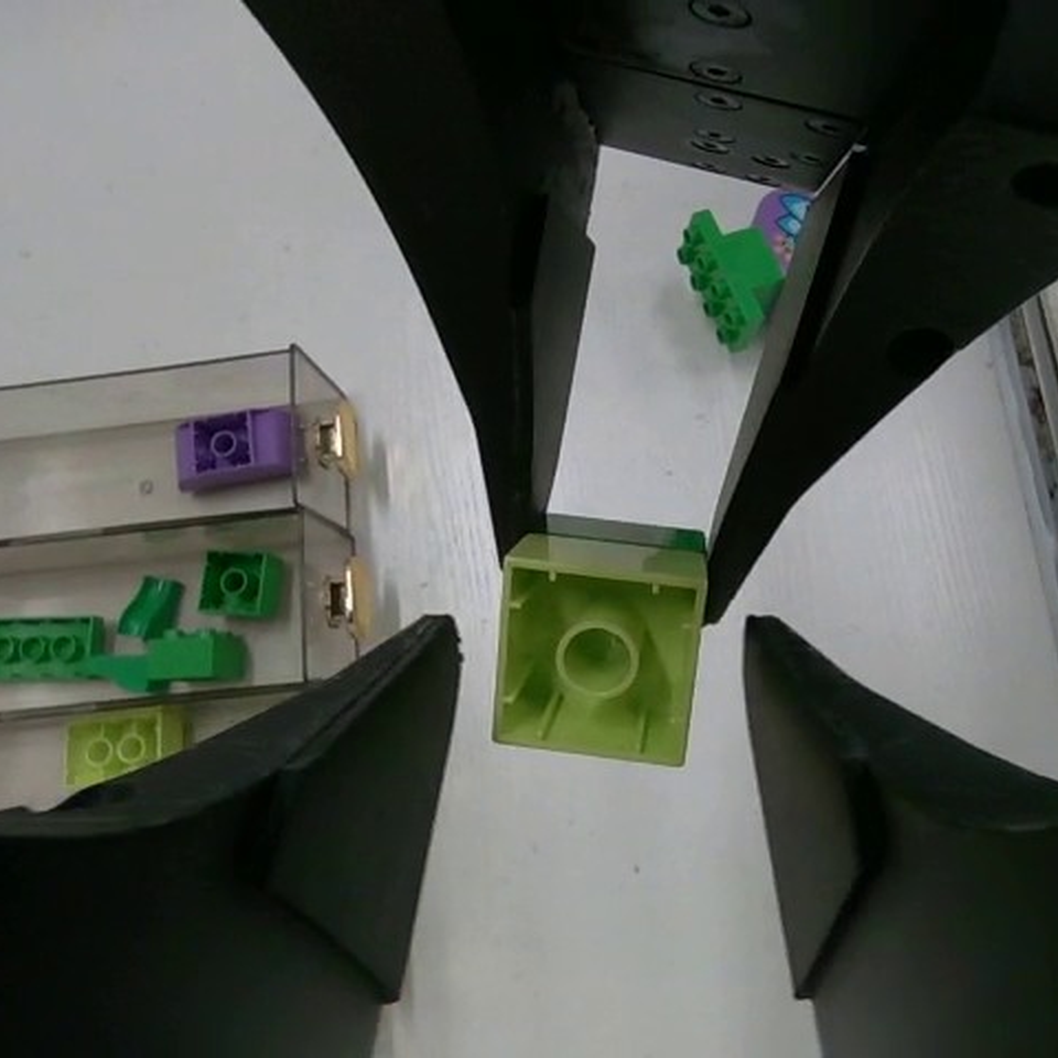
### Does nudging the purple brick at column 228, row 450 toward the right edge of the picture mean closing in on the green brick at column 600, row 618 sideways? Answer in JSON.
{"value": "yes"}

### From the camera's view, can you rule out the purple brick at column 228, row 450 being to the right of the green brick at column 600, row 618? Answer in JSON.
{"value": "yes"}

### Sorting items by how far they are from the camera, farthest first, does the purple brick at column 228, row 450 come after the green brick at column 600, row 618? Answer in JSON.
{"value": "no"}

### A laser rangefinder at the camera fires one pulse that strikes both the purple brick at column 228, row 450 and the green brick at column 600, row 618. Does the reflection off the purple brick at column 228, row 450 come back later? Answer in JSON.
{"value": "yes"}

